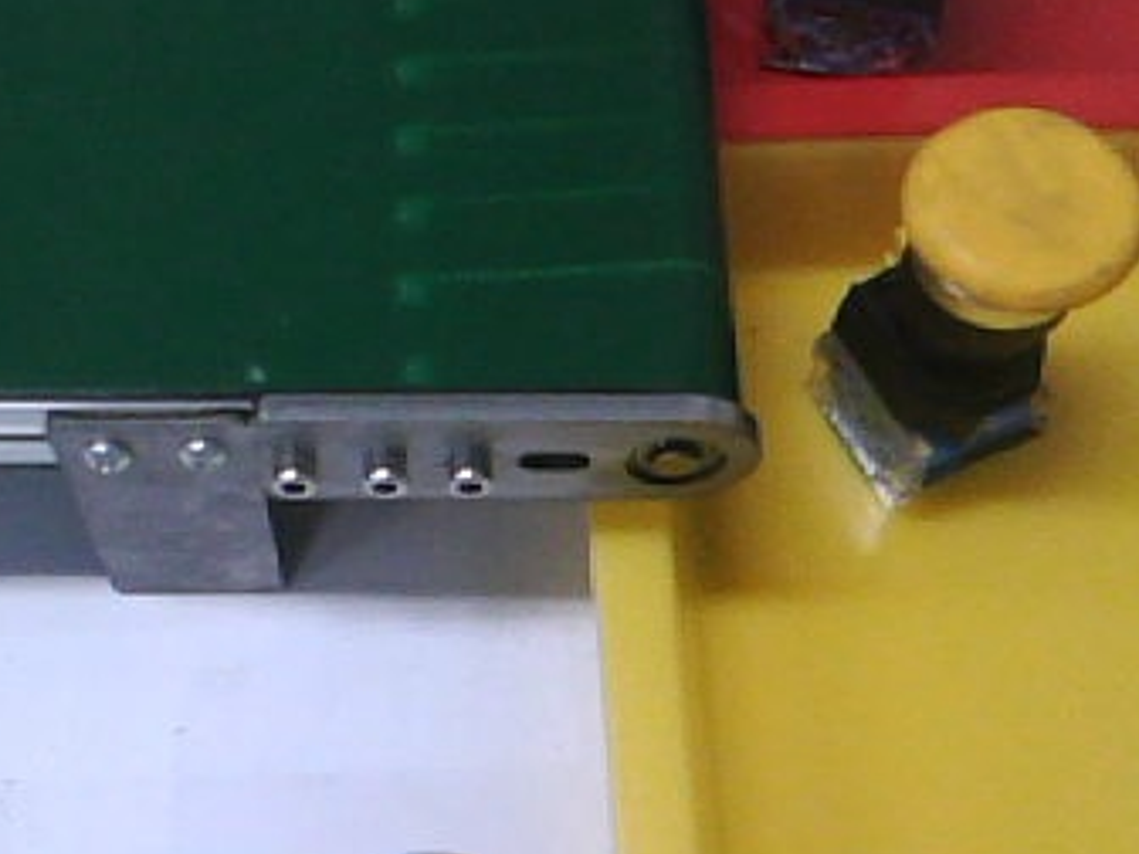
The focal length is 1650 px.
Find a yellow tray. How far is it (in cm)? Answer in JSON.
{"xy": [1038, 784], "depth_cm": 30.3}
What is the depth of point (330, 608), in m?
0.329
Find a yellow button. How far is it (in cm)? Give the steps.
Position in the image: (1025, 208)
Opposite edges: (922, 263), (1122, 163)
Apparent size = √((1122 - 922)² + (263 - 163)²) = 224 px
True size ≈ 3.7 cm
Depth = focal length · true size / apparent size = 1650 · 3.7 / 224 = 27.3 cm
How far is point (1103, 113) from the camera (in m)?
0.329
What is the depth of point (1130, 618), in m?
0.317
